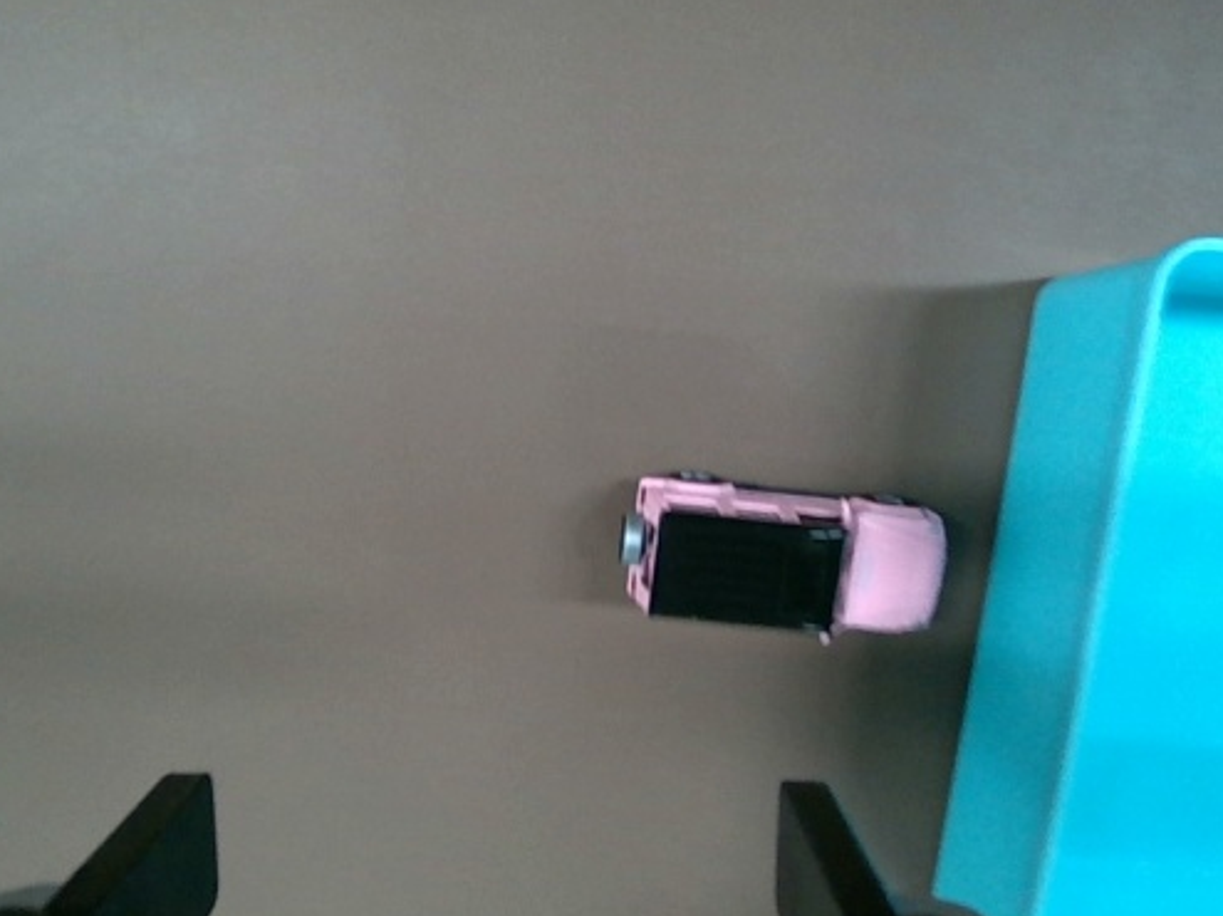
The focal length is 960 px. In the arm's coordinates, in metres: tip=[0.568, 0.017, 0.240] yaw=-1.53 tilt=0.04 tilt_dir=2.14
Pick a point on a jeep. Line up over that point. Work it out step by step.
Jeep: at (786, 568)
Spot straight below the gripper: (558, 512)
Error right in the picture ≈ 0.087 m
Error up in the picture ≈ -0.013 m
Picture right, in the arm's axes = (cos(yaw), sin(yaw)) = (cos(-1.53), sin(-1.53)) = (0.041, -0.999)
Picture up, in the arm's axes = (-sin(yaw), cos(yaw)) = (0.999, 0.041)
Move = error right × picture right + error up × picture up = 0.087 × (0.041, -0.999) + (-0.013) × (0.999, 0.041) = (-0.009, -0.087) m
New position = tip + move = (0.568, 0.017) + (-0.009, -0.087) = (0.559, -0.070) m
Length of the move = √((-0.009)² + (-0.087)²) = 0.087 m
Already lined up (within 0.02 m)? 0.087 ≥ 0.02, so no
